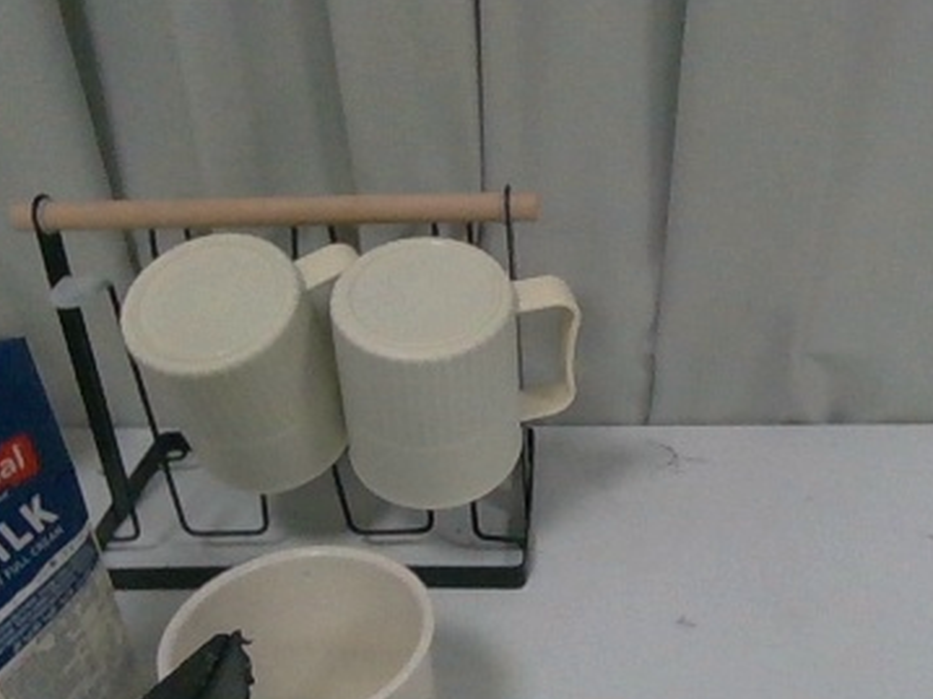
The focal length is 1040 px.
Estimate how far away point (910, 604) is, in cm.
49.1
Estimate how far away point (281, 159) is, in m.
0.535
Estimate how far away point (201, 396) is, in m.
0.422
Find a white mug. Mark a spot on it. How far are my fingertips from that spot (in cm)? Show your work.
Where the fingertips would meet: at (625, 640), depth ≈ 10.0 cm
White mug: at (424, 310), depth ≈ 41.7 cm
Ahead = object depth − fingertip depth = 41.7 − 10.0 = 31.7 cm
Right of the fingertips ≈ -5.6 cm
Down from the fingertips ≈ -6.2 cm
Straight-line distance = √(ahead² + right² + down²) = √(31.7² + (-5.6)² + (-6.2)²) = 32.8 cm
